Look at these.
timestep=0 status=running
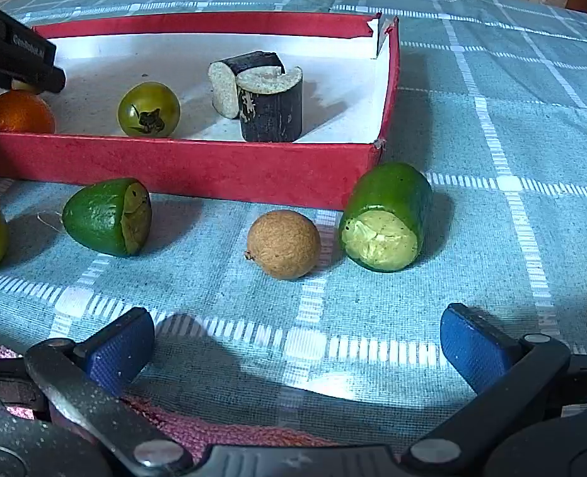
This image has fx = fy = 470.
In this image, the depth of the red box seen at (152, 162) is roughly 20 cm.
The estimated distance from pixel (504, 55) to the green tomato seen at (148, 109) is 31 cm.
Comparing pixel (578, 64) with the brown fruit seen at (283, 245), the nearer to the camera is the brown fruit seen at (283, 245).
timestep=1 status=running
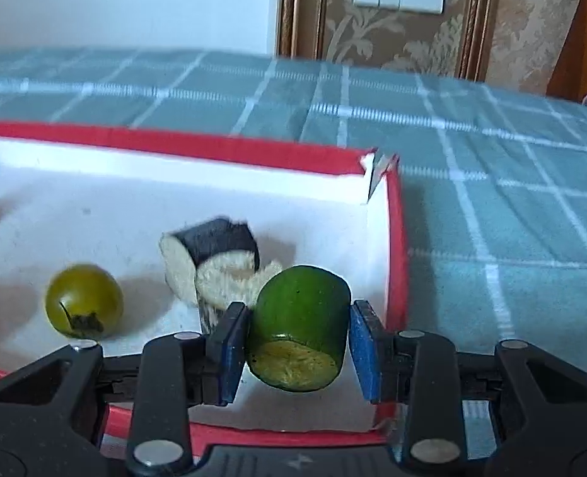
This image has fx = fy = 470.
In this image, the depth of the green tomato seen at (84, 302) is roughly 17 cm.
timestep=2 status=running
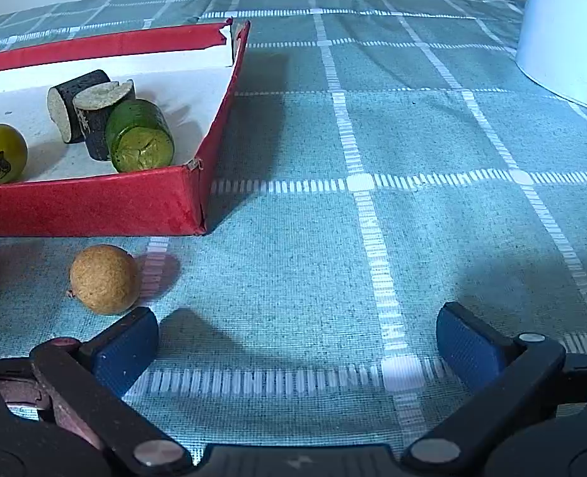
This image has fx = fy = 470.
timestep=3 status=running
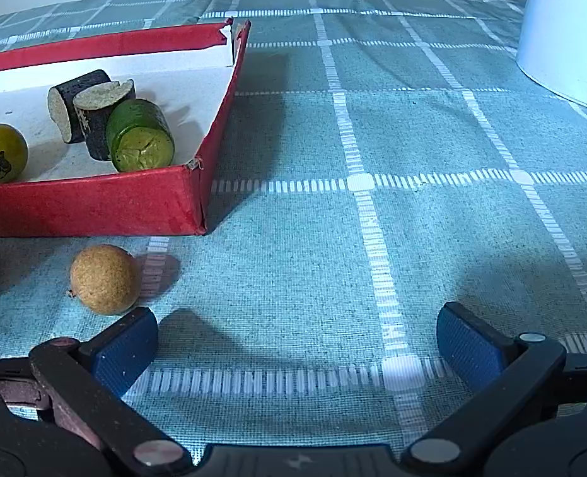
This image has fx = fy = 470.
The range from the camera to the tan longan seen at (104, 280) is 15 cm.
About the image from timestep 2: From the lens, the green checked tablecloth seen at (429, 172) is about 23 cm away.
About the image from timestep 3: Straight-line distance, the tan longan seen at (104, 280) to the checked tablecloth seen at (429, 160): 17 cm.
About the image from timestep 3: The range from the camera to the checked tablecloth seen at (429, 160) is 24 cm.
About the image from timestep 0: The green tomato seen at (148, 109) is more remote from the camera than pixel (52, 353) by 15 cm.
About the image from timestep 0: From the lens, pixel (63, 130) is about 26 cm away.
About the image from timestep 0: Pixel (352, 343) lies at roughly 16 cm from the camera.
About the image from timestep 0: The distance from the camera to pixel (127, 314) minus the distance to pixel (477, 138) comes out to -13 cm.
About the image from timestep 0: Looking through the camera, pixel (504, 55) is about 36 cm away.
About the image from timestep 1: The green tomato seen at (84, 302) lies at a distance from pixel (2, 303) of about 6 cm.
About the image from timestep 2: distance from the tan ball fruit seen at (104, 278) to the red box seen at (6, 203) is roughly 7 cm
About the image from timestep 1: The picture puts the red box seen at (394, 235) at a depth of 22 cm.
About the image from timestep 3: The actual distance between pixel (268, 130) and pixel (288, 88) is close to 6 cm.
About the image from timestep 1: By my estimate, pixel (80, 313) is 17 cm from the camera.
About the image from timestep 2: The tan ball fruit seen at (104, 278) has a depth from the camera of 15 cm.
